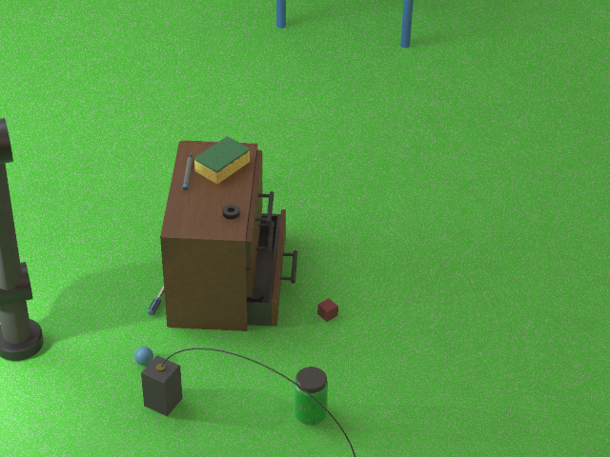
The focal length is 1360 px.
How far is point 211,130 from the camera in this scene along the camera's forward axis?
370.4 centimetres

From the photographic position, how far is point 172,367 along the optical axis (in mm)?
2902

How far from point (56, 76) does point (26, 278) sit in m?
1.094

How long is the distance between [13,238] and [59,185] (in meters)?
0.725

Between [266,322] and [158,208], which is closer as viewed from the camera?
[266,322]

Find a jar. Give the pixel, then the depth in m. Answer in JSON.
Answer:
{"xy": [304, 403], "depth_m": 2.879}

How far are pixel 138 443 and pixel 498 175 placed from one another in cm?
125.3

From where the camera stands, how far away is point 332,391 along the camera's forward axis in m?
3.001

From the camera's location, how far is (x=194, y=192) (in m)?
3.073

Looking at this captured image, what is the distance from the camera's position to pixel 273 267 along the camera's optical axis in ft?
10.474

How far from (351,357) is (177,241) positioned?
1.566 ft

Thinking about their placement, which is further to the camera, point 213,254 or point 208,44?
point 208,44

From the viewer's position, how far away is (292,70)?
3.923 meters

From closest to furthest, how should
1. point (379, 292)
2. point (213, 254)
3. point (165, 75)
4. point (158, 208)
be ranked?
point (213, 254), point (379, 292), point (158, 208), point (165, 75)

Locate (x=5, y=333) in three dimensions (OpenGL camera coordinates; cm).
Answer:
(-66.7, -23.4, -303.6)

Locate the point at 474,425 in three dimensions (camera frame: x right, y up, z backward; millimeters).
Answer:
(364, -423, -2934)

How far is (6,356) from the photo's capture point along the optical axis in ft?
9.997

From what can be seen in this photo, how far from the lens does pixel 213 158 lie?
10.182 ft

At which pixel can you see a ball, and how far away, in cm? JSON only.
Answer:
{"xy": [144, 355], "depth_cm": 302.3}
